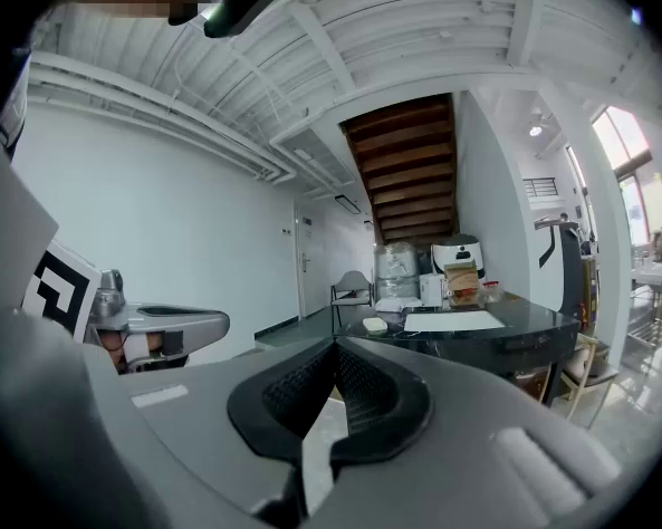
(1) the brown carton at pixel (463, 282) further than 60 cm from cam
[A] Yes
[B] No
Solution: [A] Yes
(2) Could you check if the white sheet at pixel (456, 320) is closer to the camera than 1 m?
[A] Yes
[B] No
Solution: [A] Yes
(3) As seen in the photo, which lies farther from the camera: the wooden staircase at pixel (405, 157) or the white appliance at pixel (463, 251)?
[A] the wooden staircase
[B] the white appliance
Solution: [A] the wooden staircase
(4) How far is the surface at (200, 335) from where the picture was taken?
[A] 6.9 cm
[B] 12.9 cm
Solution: [B] 12.9 cm
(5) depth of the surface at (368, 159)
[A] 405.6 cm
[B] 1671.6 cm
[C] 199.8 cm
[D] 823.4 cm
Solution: [C] 199.8 cm
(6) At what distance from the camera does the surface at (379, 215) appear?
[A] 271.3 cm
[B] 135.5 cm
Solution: [A] 271.3 cm
